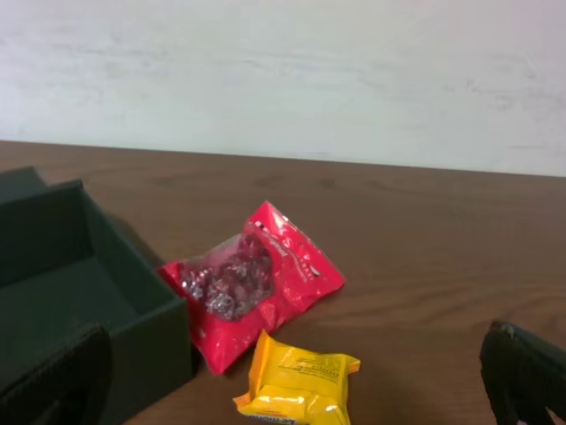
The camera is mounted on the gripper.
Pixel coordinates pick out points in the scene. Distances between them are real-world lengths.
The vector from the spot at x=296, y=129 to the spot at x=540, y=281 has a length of 382mm.
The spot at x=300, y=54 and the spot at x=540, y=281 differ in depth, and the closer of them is the spot at x=540, y=281.
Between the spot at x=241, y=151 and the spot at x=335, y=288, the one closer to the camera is the spot at x=335, y=288.
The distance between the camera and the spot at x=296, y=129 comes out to 599mm.
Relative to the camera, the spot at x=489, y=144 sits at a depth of 617mm.
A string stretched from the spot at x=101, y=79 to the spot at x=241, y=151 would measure 225mm.
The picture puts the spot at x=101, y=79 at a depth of 557mm.
